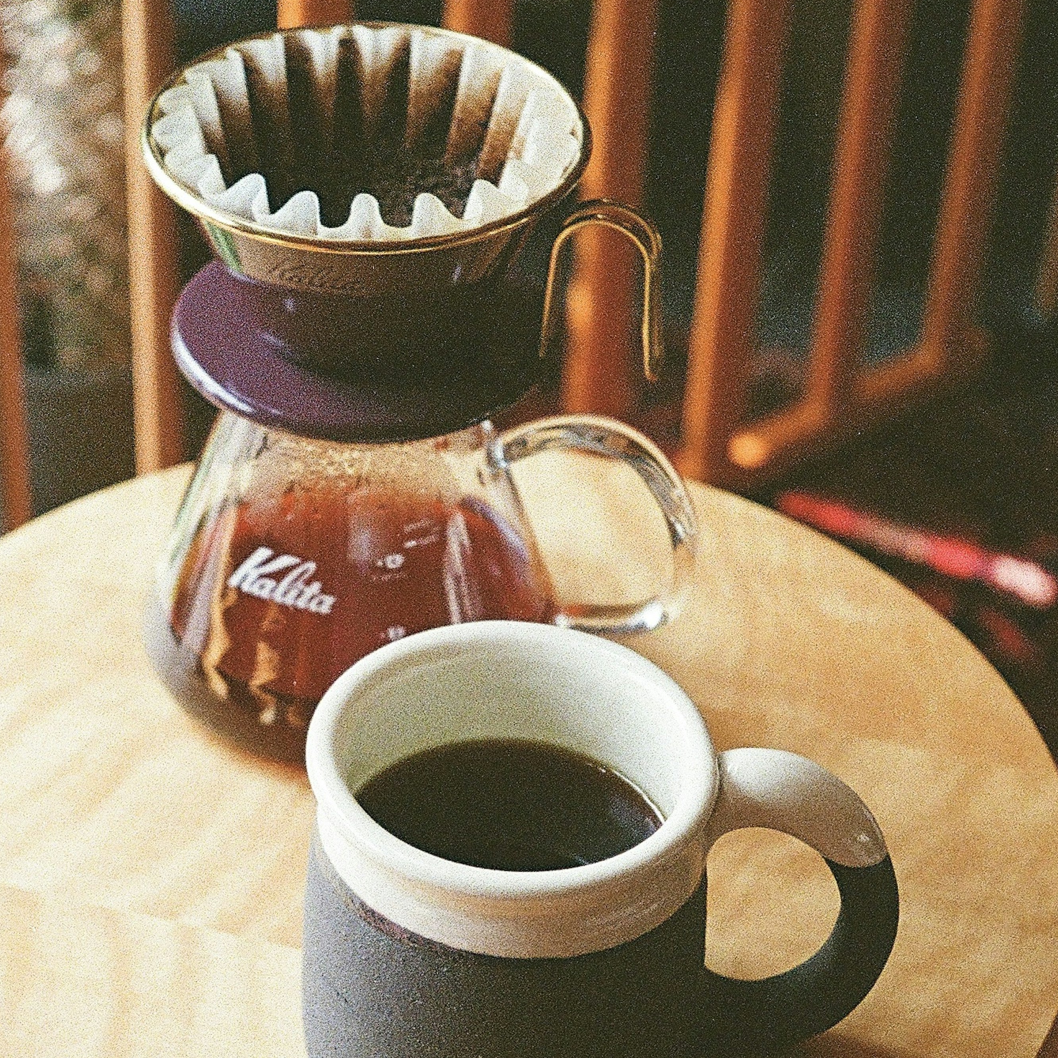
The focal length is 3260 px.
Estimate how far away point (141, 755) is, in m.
0.924
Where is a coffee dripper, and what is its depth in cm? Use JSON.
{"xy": [370, 361], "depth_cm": 85.5}
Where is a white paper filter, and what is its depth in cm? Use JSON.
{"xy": [368, 132], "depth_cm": 91.4}
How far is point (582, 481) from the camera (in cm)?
105.1
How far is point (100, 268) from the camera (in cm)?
170.4
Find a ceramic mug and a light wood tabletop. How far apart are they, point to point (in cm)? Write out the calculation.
Ceramic mug: at (552, 947), depth ≈ 75.2 cm
Light wood tabletop: at (172, 970), depth ≈ 86.1 cm
Gap across the image ≈ 9.8 cm
Depth gap = 86.1 − 75.2 = 10.9 cm
Total distance = √(gap across the image² + depth gap²) = √(9.8² + 10.9²) = 14.7 cm
